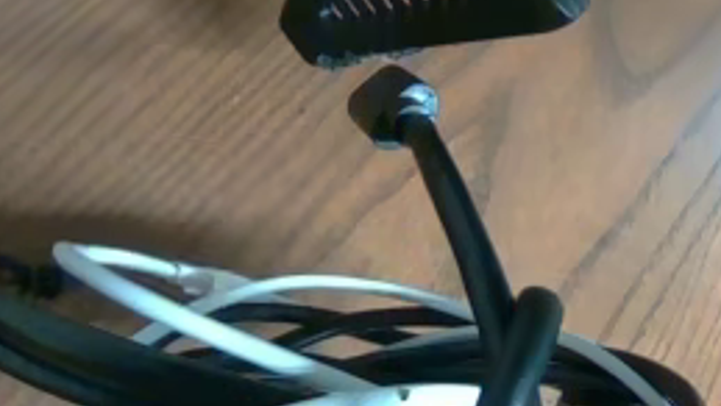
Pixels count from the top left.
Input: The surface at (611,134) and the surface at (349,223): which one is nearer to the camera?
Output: surface at (349,223)
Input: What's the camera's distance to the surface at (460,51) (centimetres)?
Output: 31.8
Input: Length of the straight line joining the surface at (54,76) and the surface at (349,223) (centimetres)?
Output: 9.0
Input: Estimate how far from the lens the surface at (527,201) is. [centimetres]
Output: 30.9
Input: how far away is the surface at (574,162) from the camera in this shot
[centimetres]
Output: 32.3
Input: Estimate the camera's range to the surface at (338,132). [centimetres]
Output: 28.8
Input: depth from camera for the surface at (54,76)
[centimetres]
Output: 25.9
